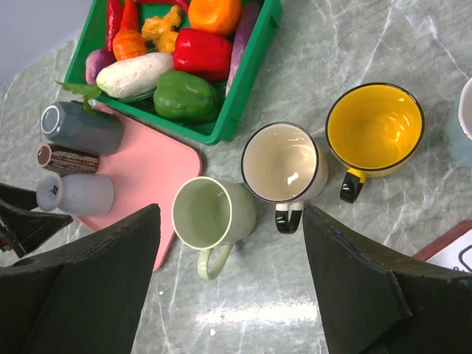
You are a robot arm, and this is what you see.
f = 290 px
**Question:** If the yellow mug located at [376, 121] is dragged toward the light blue mug located at [458, 132], which side of the yellow mug located at [376, 121] leads, left or right?
**Answer:** Right

**Question:** If the light blue mug located at [458, 132] drifted to the right in the image and the yellow mug located at [376, 121] didn't move, would the two get closer horizontally?
**Answer:** No

**Question:** If a pan meant to centre the pink tray located at [151, 165] went the wrong way, which edge of the view would the pink tray located at [151, 165] drift toward, left or right?
**Answer:** Left

